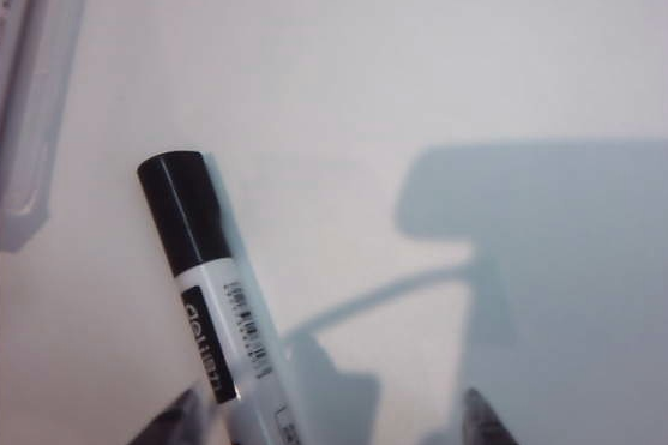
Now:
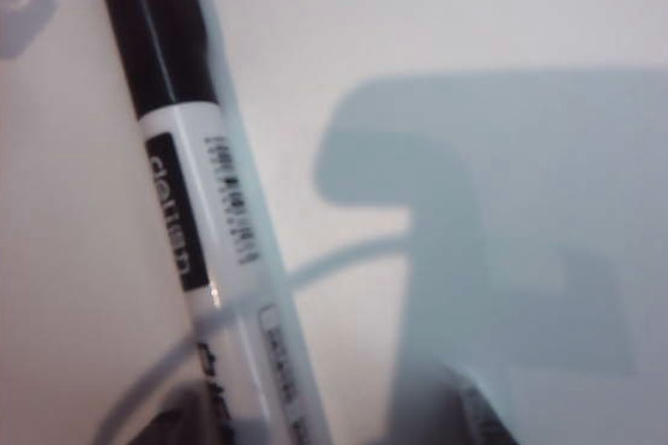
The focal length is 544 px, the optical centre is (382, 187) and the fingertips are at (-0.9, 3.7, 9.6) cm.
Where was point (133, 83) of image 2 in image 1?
[169, 252]
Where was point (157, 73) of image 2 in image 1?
[188, 242]
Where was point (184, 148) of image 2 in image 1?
[210, 294]
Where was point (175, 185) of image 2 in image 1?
[205, 323]
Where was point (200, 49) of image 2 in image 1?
[216, 218]
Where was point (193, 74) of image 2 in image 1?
[213, 239]
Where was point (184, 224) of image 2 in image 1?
[213, 353]
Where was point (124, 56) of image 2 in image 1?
[162, 233]
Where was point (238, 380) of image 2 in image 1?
out of view
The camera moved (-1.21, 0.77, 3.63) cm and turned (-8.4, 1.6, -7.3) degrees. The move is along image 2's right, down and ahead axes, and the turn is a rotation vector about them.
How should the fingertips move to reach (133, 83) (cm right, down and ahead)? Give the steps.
Same point in image 1: (169, 252)
Lens distortion: small
With the camera's turn undone = (169, 252) rotated by (8.4, -1.6, 7.3) degrees = (150, 144)
Disparity in y = 144 - 83 = 61 px
Pixels from centre = 144 - 187 = -43 px
Depth = (focal length * move down - pixels from centre * move ahead) / disparity = (544 * 0.77 - (-43) * 3.63) / 61 = (418.88 - (-156.09)) / 61 = 574.97 / 61 = 9.4 cm
Right of the camera = (x - centre x) * depth / focal length = (133 - 382) * 9.4 / 544 = -4.3 cm
Down from the camera = (y - centre y) * depth / focal length = (83 - 187) * 9.4 / 544 = -1.8 cm
Offset = (right, down, depth) - fingertips = (-4.3, -1.8, 9.4) - (-0.9, 3.7, 9.6) = (-3.4, -5.5, -0.2) cm
Is that point where the fingertips would close? no
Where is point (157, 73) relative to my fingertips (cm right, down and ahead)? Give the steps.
Same point in image 1: (188, 242)
Lens distortion: small
With the camera's turn undone = (188, 242) rotated by (8.4, -1.6, 7.3) degrees = (170, 136)
Disparity in y = 136 - 73 = 63 px
Pixels from centre = 136 - 187 = -51 px
Depth = (focal length * move down - pixels from centre * move ahead) / disparity = (544 * 0.77 - (-51) * 3.63) / 63 = (418.88 - (-185.13)) / 63 = 604.01 / 63 = 9.6 cm
Right of the camera = (x - centre x) * depth / focal length = (157 - 382) * 9.6 / 544 = -4.0 cm
Down from the camera = (y - centre y) * depth / focal length = (73 - 187) * 9.6 / 544 = -2.0 cm
Offset = (right, down, depth) - fingertips = (-4.0, -2.0, 9.6) - (-0.9, 3.7, 9.6) = (-3.1, -5.7, 0.0) cm
Is that point where the fingertips would close? no
